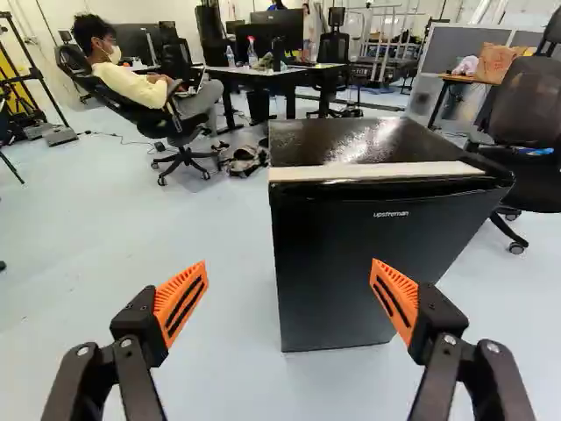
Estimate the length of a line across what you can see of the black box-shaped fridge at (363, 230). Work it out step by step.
Actual size ~ 45.7 cm
Endpoints: (273, 237), (484, 221)
Apparent size = sqrt((484 - 273)**2 + (237 - 221)**2) = 212 px
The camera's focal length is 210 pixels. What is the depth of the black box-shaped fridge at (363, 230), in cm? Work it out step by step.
Depth = focal length * actual size / apparent size = 210 * 45.7 / 212 = 45.3 cm
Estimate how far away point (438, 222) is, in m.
0.438
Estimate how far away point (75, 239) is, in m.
1.402
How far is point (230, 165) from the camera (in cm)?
199.8
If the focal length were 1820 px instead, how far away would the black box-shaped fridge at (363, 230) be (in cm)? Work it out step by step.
Depth = focal length * actual size / apparent size = 1820 * 45.7 / 212 = 392.3 cm
